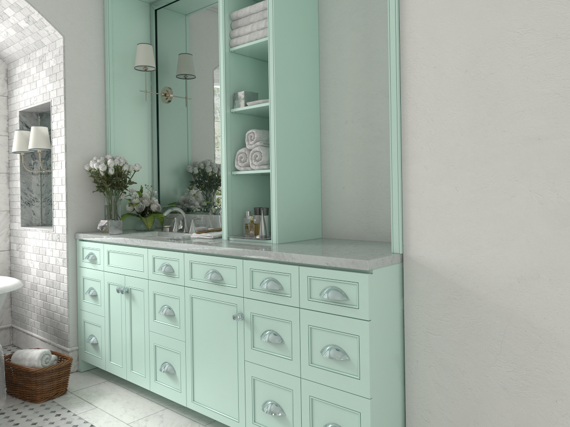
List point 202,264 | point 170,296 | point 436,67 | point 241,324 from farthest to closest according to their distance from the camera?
point 170,296 > point 202,264 > point 241,324 > point 436,67

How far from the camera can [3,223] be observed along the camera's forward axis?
4767 millimetres

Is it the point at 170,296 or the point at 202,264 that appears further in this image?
the point at 170,296

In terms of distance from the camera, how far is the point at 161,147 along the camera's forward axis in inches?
176

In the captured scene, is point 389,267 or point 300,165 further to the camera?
point 300,165

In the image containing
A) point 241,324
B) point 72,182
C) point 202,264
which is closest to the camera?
point 241,324

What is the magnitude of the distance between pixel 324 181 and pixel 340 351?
1.26 meters

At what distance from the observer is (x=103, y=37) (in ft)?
14.0

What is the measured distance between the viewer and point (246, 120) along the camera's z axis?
3395 mm

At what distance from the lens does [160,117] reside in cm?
448

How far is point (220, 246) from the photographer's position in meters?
2.90

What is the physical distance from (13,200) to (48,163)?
541 mm

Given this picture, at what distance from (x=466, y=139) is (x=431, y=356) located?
3.37ft

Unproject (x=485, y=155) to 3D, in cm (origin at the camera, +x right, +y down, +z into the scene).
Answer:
(87, -16, 216)

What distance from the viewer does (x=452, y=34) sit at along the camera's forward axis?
225cm

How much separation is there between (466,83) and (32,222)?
4142 mm

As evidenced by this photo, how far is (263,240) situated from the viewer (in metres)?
3.04

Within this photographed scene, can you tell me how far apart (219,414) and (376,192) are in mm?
1613

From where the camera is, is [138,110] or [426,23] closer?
[426,23]

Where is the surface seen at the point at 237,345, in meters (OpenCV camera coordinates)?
(-0.27, 0.86, 2.78)

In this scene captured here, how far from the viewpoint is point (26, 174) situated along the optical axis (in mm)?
4667

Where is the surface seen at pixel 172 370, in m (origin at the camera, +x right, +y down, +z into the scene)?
(-0.73, 1.15, 3.19)

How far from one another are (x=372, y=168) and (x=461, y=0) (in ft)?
3.64
